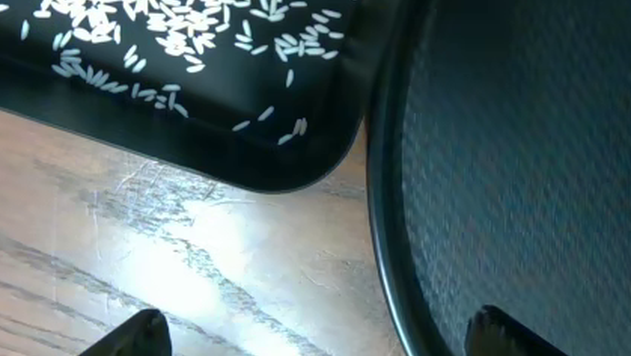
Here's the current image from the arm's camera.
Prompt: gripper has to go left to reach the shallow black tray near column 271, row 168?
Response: Yep

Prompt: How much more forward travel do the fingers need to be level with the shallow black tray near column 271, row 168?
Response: Around 8.3cm forward.

